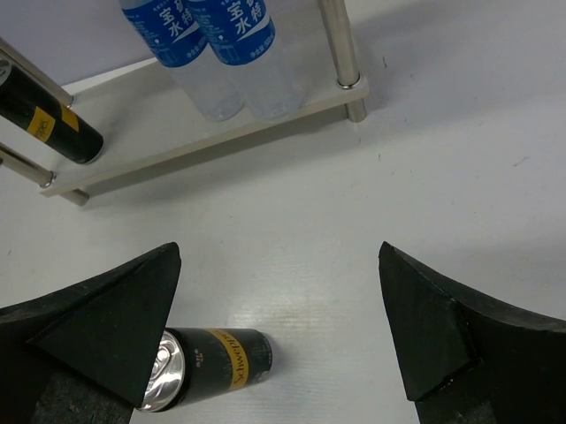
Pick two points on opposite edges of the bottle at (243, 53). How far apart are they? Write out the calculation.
Physical span ≈ 5.6 cm
Edge pixels: (225, 64), (275, 35)
Span in the image = sqrt((275 - 225)^2 + (64 - 35)^2) = 58 px
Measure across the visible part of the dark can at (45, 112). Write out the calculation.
Physical span ≈ 5.3 cm
Edge pixels: (29, 132), (56, 99)
Span in the image = sqrt((56 - 29)^2 + (132 - 99)^2) = 43 px
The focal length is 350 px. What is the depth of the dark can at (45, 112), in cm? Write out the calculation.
Depth = focal length * physical span / span in the image = 350 * 5.3 / 43 = 43.1 cm
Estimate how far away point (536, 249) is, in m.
0.332
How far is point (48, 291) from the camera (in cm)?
50.8
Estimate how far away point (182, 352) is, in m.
0.242
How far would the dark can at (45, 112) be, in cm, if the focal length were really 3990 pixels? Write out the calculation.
Depth = focal length * physical span / span in the image = 3990 * 5.3 / 43 = 491.8 cm
